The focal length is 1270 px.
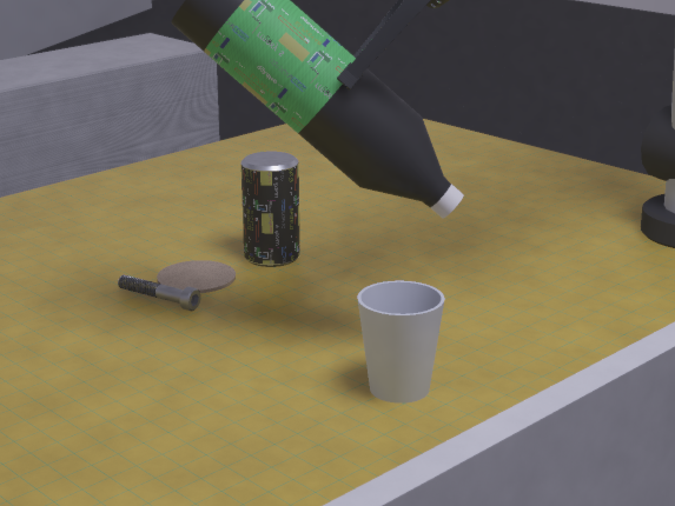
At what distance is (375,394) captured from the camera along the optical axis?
116.9 centimetres

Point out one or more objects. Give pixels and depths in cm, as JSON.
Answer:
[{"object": "can", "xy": [271, 208], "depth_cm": 143.7}, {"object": "bolt", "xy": [163, 292], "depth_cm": 135.9}, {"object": "coaster", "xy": [197, 275], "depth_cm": 143.2}, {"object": "bottle", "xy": [311, 85], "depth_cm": 114.0}]

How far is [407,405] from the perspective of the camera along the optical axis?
1155 millimetres

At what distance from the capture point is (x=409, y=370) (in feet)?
3.748

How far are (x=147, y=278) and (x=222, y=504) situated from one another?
0.482 m

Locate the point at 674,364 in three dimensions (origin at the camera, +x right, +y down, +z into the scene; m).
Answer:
(0.210, 0.069, 0.799)

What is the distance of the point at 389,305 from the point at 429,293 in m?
0.041

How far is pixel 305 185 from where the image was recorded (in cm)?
174.6

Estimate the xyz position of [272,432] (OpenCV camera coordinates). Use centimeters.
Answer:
(-5.7, 15.7, 110.9)

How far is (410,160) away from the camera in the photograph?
116.1 centimetres

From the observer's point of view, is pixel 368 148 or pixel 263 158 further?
pixel 263 158

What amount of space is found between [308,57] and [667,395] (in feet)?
1.598

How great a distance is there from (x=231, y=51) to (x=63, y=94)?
5.213 feet

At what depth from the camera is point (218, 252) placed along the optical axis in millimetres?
1511

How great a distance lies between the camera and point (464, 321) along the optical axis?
1.324 meters

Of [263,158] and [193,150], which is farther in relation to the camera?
[193,150]

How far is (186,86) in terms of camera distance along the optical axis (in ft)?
9.424
